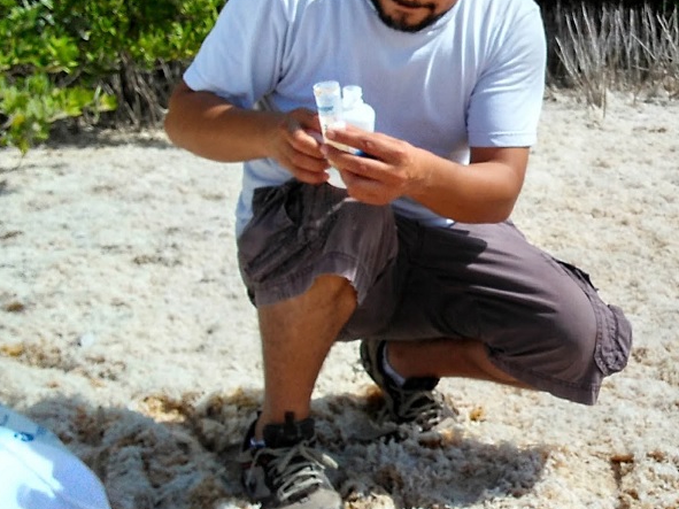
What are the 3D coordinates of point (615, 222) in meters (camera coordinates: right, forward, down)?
(0.80, 3.46, -0.09)

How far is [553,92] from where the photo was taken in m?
4.77

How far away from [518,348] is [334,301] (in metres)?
0.38

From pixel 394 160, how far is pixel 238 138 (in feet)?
0.96

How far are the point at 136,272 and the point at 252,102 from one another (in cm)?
115

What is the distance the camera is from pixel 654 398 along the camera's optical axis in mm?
2548

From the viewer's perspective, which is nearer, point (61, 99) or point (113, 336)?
point (113, 336)

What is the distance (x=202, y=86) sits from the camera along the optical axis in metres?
2.08

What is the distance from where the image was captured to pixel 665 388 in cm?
258

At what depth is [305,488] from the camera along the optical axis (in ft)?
6.84

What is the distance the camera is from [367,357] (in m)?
2.49

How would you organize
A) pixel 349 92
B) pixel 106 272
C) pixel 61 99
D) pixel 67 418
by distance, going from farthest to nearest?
1. pixel 61 99
2. pixel 106 272
3. pixel 67 418
4. pixel 349 92

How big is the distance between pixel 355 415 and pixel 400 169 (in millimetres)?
829

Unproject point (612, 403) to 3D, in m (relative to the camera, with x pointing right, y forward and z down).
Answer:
(0.58, 2.54, 0.32)

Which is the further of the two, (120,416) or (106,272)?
(106,272)

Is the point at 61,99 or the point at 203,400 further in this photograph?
the point at 61,99

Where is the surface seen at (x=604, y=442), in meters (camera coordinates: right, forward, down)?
(0.53, 2.39, 0.38)

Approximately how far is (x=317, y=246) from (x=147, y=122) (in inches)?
104

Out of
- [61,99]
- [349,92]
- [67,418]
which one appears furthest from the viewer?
[61,99]

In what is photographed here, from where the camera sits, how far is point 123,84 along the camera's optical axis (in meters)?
4.61

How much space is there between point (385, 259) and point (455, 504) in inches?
18.5

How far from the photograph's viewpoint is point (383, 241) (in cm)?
214

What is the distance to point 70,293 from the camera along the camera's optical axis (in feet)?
9.92
